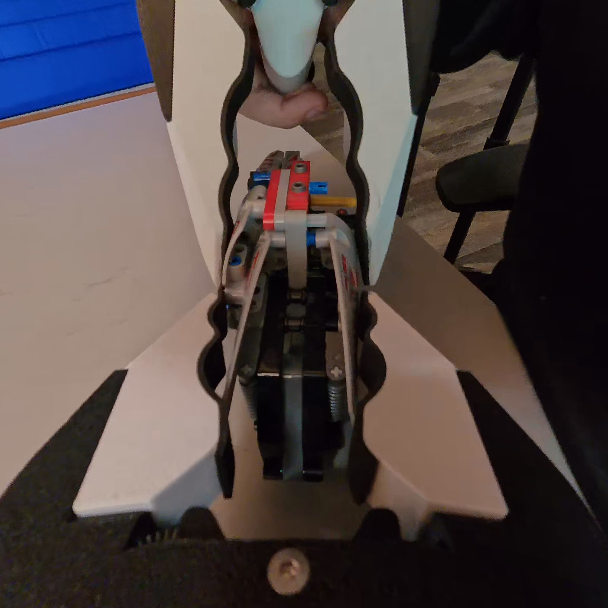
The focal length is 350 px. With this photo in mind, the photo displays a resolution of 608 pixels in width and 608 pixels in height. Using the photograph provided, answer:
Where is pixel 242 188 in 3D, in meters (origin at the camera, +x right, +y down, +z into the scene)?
(-0.054, -0.098, 0.311)

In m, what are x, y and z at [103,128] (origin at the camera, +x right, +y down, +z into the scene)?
(-0.219, -0.188, 0.388)

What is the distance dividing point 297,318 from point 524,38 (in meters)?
0.262

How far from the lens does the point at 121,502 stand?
0.058 meters

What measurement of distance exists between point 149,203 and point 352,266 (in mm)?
231

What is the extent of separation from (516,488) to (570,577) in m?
0.015

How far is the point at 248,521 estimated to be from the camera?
0.145m

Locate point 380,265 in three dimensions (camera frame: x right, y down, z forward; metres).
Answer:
(0.032, -0.015, 0.149)

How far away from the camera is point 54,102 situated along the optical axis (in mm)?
429

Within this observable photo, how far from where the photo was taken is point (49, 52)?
15.59 inches

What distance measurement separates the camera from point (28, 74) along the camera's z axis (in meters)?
0.399

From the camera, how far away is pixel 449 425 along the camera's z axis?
0.252 ft

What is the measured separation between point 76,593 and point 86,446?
30mm

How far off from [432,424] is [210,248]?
105 mm

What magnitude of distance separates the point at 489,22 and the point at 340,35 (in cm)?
17.1

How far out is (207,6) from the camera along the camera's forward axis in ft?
0.414

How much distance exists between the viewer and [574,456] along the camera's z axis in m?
0.158

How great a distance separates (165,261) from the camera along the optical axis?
253 mm
